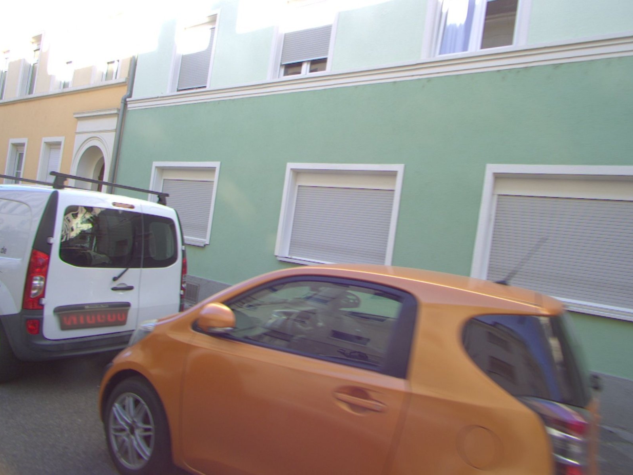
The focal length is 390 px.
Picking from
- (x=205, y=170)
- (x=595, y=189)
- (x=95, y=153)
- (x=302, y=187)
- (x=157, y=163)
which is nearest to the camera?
(x=595, y=189)

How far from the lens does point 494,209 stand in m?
5.30

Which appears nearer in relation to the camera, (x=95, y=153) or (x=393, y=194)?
(x=393, y=194)

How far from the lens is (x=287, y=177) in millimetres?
6967

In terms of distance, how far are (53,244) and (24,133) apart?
12259 mm

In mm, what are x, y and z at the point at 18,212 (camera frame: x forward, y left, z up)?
(3612, 2721, 219)

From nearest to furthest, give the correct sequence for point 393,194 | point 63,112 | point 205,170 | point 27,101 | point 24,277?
1. point 24,277
2. point 393,194
3. point 205,170
4. point 63,112
5. point 27,101

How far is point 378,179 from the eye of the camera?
6257 millimetres

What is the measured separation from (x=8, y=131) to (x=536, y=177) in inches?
629

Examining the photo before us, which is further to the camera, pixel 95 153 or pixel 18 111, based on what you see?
pixel 18 111

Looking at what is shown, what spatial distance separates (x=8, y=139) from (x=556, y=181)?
53.1 feet

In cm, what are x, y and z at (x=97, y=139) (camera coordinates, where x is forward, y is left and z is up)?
(1045, 578, 246)

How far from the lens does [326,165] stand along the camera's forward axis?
21.4 feet

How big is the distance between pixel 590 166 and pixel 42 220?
580 centimetres

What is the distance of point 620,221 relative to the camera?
14.9 ft

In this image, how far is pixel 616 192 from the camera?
15.2ft

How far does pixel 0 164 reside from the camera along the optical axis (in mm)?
13582

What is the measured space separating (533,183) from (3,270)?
19.3ft

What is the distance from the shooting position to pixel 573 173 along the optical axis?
472 centimetres

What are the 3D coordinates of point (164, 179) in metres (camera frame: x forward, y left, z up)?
(9.12, 3.52, 1.28)

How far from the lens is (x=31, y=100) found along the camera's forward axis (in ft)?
41.5

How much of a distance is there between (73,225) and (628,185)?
5.91 m

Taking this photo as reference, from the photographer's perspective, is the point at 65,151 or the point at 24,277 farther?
the point at 65,151
